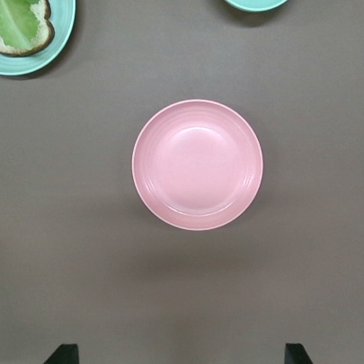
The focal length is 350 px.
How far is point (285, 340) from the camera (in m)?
0.64
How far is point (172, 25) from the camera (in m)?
0.49
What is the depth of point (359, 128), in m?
0.54
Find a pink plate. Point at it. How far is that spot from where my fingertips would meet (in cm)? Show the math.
Where the fingertips would meet: pixel (183, 351), depth ≈ 16.4 cm
Pink plate: pixel (197, 163), depth ≈ 54.5 cm
Ahead = object depth − fingertip depth = 54.5 − 16.4 = 38.1 cm
Right of the fingertips ≈ -0.2 cm
Down from the fingertips ≈ -14.9 cm
Total distance = √(ahead² + right² + down²) = √(38.1² + (-0.2)² + (-14.9)²) = 40.9 cm
